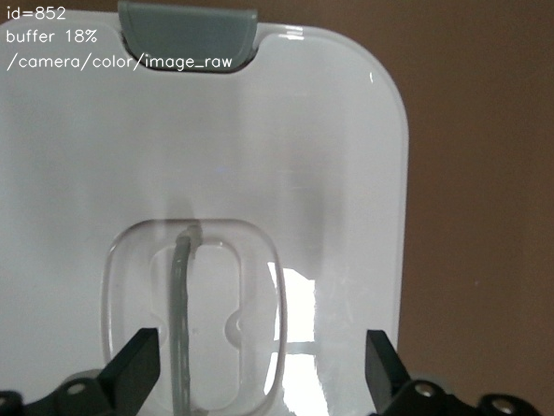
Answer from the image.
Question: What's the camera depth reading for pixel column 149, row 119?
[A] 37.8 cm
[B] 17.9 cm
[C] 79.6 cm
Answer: B

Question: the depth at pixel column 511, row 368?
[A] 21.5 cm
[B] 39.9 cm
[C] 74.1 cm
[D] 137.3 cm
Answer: B

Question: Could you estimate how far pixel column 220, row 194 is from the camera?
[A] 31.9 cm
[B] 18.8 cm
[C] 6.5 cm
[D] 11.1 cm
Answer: B

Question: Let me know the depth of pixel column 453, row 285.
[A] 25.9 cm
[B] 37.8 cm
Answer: B

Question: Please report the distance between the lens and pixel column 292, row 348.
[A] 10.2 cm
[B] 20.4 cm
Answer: B

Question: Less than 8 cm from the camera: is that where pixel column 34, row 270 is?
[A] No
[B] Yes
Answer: A

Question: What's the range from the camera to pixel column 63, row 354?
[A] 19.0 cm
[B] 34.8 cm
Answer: A

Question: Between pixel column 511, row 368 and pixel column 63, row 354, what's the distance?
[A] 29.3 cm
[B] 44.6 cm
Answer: B

